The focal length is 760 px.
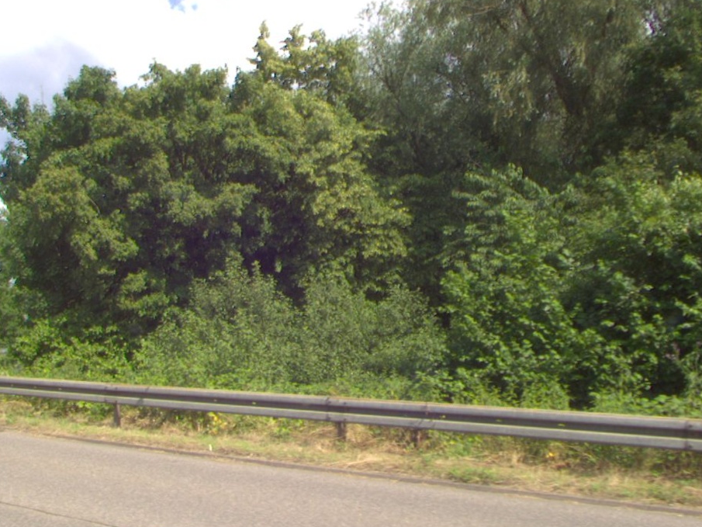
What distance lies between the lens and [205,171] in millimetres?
26203

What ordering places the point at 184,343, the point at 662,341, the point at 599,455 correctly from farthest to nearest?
1. the point at 184,343
2. the point at 662,341
3. the point at 599,455

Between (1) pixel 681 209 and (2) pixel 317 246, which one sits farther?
(2) pixel 317 246

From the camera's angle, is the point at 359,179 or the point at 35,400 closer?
the point at 35,400

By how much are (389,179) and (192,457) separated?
1891 cm

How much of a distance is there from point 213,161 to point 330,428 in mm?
14374

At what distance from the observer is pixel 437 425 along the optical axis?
8982mm

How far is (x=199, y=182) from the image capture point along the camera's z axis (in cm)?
2271

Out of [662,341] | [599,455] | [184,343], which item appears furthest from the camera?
[184,343]

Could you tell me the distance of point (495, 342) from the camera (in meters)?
12.5

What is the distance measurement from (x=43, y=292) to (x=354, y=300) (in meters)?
12.5

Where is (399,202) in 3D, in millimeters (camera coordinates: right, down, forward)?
(1510, -1904, 25965)

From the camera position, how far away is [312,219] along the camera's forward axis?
2492 cm

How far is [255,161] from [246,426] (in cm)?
1360

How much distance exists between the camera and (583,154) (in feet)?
73.1

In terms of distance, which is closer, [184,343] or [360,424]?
[360,424]

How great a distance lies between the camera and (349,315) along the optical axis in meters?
22.4

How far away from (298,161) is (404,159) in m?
4.72

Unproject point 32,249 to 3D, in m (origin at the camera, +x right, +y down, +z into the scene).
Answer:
(-12.13, -0.55, 27.88)

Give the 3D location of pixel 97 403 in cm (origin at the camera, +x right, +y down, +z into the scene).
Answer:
(-424, 223, 1219)

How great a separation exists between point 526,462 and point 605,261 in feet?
16.8

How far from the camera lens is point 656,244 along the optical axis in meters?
11.9

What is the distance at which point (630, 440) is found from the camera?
8.09 meters
